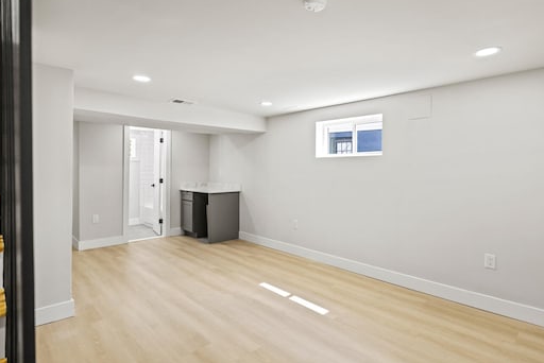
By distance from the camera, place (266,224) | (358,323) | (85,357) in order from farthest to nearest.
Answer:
1. (266,224)
2. (358,323)
3. (85,357)

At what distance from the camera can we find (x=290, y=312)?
9.36 feet

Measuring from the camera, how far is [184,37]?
213 centimetres

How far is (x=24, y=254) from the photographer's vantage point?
55 cm

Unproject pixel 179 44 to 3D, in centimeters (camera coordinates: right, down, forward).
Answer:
(-64, -96, 224)

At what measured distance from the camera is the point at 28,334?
21.6 inches

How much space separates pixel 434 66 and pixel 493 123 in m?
0.83

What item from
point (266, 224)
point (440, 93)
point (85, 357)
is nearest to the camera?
point (85, 357)

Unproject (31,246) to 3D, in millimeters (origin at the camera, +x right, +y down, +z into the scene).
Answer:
(-396, 108, 550)

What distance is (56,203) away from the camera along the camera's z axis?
2762 millimetres

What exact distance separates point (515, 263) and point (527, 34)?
6.20ft

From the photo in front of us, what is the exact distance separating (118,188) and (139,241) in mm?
969

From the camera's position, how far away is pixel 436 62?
245cm

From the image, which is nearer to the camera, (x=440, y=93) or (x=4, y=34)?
(x=4, y=34)

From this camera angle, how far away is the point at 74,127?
506cm

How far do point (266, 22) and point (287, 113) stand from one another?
116 inches

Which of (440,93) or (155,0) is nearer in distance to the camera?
(155,0)

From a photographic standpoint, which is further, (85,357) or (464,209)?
(464,209)

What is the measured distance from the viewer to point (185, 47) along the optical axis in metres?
2.29

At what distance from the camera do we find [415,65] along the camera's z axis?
253cm

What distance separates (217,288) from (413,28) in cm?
298

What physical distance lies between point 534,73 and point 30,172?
340 centimetres

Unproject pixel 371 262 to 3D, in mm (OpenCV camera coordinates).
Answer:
(1196, 972, 3759)
